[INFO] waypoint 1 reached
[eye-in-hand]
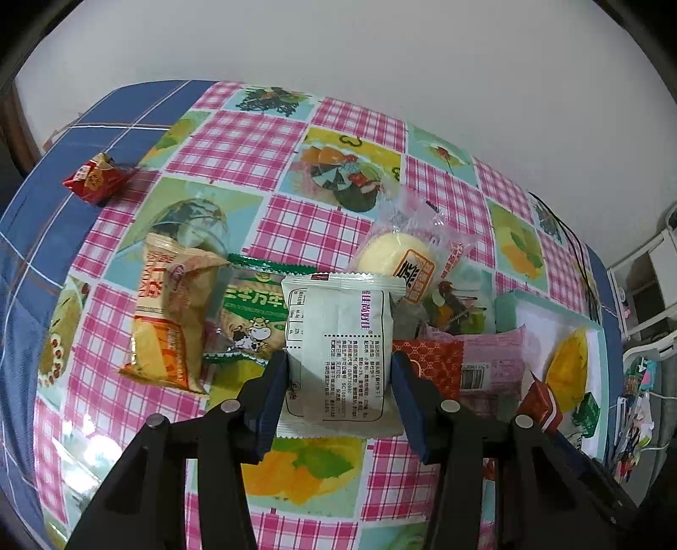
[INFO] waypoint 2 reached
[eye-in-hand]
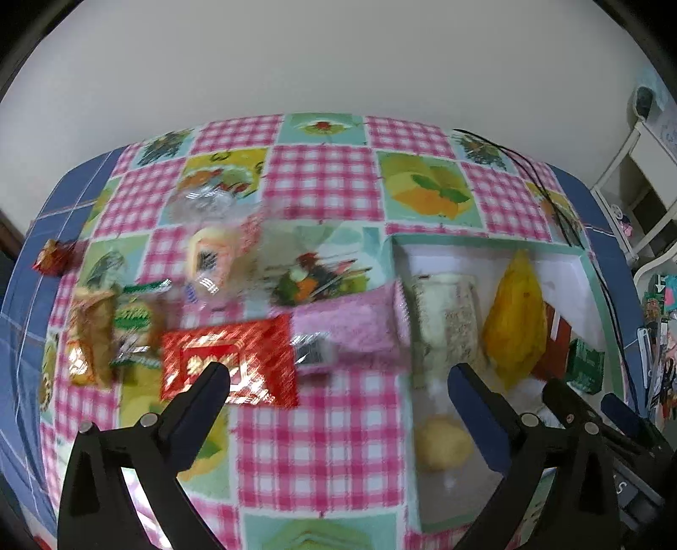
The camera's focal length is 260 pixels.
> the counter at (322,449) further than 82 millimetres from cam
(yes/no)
yes
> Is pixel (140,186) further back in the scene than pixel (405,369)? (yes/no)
yes
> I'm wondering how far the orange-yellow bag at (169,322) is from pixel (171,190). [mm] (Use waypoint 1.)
approx. 146 millimetres
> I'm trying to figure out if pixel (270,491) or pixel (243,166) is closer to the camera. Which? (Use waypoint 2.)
pixel (270,491)
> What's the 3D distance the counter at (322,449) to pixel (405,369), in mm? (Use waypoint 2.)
approx. 83 millimetres
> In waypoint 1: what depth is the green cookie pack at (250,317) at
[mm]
approx. 153 millimetres
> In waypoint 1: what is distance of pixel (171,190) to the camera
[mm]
approx. 193 millimetres
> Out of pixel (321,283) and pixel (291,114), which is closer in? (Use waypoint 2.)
pixel (321,283)
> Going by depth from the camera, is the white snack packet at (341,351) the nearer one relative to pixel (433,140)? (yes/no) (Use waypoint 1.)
yes
